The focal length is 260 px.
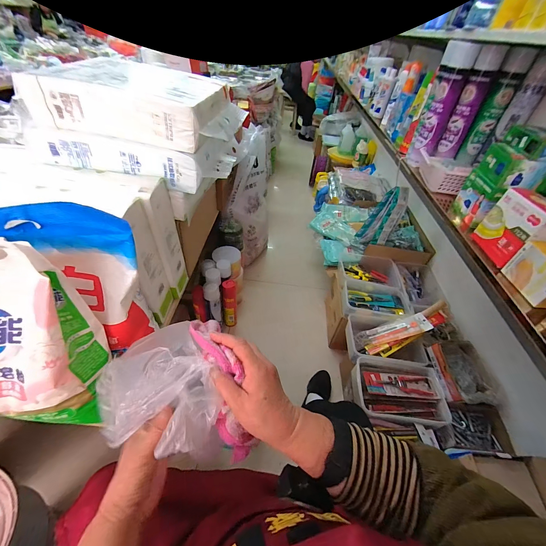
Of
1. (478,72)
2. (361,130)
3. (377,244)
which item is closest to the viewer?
(478,72)

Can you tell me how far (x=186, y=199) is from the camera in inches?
25.01

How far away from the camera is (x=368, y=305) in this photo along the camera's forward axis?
106.0cm

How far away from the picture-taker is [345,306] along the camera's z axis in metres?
1.04

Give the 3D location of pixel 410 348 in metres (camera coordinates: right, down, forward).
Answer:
(0.519, 0.286, 0.969)

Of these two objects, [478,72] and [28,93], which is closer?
[28,93]

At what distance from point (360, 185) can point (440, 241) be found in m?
0.66

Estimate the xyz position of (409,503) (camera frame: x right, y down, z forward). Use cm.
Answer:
(14.1, 23.9, 26.5)

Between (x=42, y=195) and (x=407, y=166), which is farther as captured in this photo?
(x=407, y=166)

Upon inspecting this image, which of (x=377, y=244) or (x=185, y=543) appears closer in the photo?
(x=185, y=543)

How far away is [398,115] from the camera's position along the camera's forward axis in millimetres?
1129

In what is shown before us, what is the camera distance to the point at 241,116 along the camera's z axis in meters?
0.69

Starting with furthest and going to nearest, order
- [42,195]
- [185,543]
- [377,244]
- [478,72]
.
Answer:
[377,244]
[478,72]
[42,195]
[185,543]

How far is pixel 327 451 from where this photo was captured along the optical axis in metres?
0.29

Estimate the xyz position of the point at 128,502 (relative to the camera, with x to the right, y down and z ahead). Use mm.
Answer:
(-159, 251, 281)

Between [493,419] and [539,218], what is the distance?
0.66 meters

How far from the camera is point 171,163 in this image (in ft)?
1.83

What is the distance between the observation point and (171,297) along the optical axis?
724mm

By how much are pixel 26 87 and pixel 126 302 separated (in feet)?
1.53

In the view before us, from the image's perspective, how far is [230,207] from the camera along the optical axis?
4.127 ft

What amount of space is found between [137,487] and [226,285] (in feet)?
2.71

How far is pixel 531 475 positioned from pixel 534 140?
2.572 feet

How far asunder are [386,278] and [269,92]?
69.00 inches
